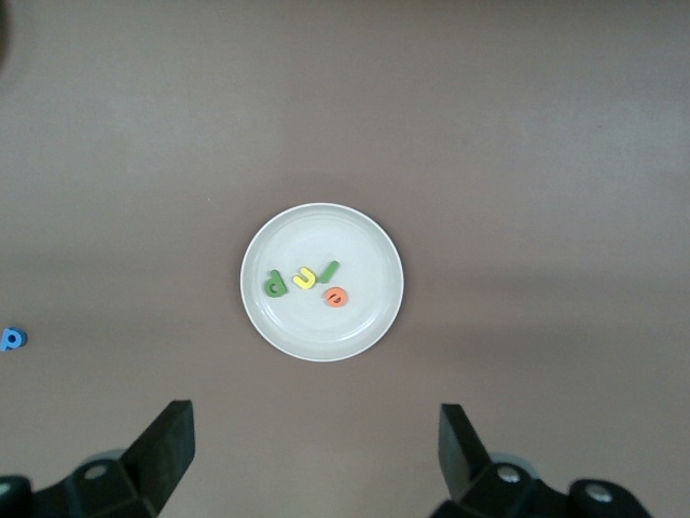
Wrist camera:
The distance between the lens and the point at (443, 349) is 22 in.
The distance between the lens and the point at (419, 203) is 20 in.
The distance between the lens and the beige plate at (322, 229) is 20 in.
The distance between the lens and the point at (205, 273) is 21 in.
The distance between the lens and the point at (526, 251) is 21 in.
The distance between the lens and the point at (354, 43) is 19 in.
